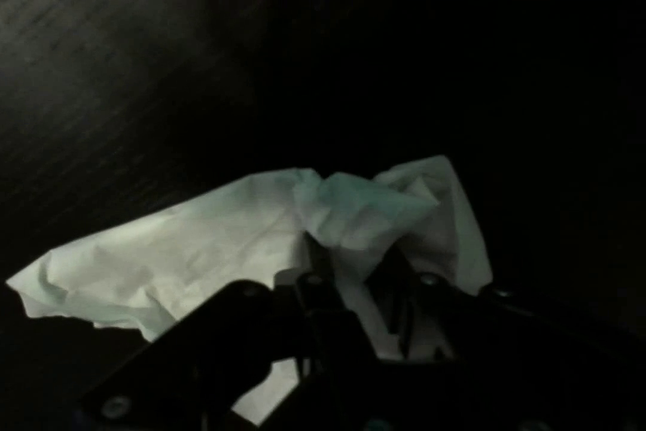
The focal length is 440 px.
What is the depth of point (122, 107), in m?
0.147
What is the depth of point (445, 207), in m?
0.150
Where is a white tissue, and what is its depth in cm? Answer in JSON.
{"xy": [128, 277], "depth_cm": 16.4}
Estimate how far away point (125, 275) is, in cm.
16.3
